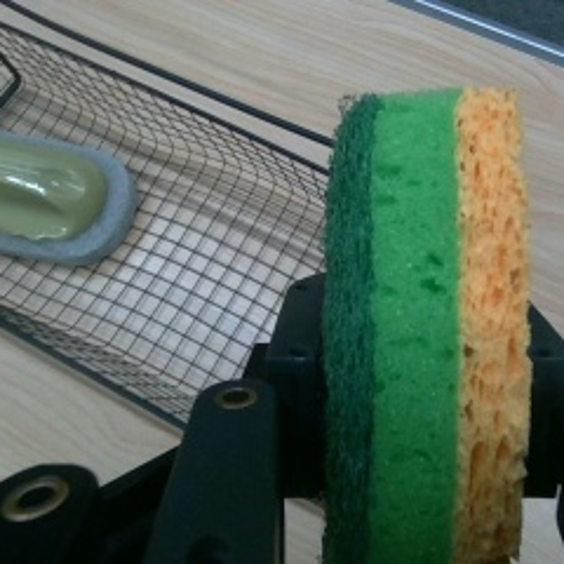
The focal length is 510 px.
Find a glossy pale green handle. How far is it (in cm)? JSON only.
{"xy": [3, 184], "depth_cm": 29.5}
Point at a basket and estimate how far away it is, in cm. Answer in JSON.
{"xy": [153, 318], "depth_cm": 32.0}
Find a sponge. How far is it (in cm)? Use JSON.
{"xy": [424, 309], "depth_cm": 6.3}
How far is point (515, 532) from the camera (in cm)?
6.4
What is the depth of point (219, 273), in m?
0.329
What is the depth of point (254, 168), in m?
0.354
